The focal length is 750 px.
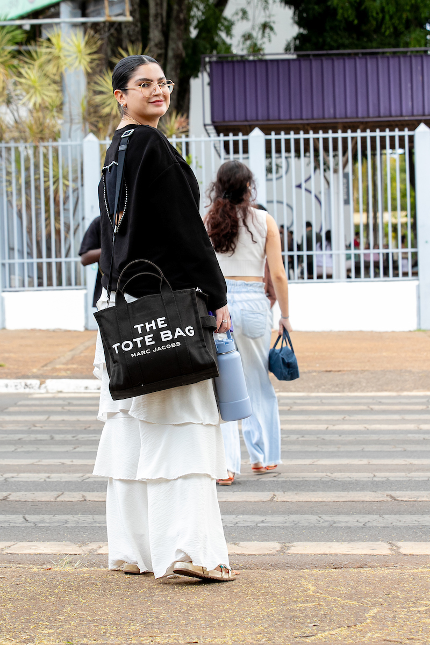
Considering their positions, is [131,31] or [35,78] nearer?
[35,78]

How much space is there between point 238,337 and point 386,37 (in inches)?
743

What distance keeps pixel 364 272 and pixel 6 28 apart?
30.4ft

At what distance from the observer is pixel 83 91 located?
50.8 feet

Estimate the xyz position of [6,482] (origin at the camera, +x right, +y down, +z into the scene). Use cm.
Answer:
(-134, 103, 482)

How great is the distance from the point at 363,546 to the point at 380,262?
9.96 m

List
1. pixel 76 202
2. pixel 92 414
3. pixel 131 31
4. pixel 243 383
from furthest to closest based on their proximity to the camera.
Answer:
pixel 131 31, pixel 76 202, pixel 92 414, pixel 243 383

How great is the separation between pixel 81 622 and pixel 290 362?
9.16ft

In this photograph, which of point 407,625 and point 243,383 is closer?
point 407,625

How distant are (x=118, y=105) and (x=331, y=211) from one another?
10462 millimetres

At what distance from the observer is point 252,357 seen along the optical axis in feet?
16.0

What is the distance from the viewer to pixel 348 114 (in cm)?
1706

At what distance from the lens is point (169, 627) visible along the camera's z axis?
90.8 inches

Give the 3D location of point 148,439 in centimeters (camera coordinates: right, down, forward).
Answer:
(-24, 43, 274)

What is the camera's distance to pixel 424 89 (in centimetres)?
1711

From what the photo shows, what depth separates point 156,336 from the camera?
257cm

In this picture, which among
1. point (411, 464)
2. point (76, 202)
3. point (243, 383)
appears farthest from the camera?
point (76, 202)

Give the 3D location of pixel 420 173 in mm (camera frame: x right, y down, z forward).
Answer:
(3525, -2564, 12883)

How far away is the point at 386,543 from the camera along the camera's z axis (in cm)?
355

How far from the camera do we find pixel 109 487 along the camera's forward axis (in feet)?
9.45

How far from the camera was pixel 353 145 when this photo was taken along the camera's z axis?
16859 millimetres

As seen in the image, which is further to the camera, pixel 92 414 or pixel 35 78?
pixel 35 78

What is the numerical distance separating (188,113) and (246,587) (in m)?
20.0
